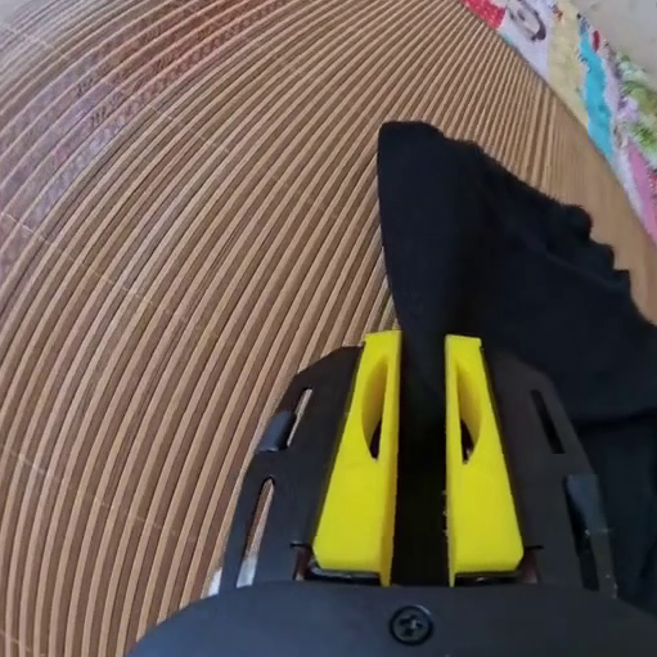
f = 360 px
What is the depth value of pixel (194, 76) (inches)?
approximately 8.1 in
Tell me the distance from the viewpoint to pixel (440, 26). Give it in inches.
approximately 12.9 in
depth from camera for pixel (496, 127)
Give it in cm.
approximately 32.2 cm
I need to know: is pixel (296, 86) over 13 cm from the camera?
yes
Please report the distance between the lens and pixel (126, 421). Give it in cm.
approximately 16.2 cm
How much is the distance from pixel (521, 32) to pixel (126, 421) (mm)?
approximately 719 mm
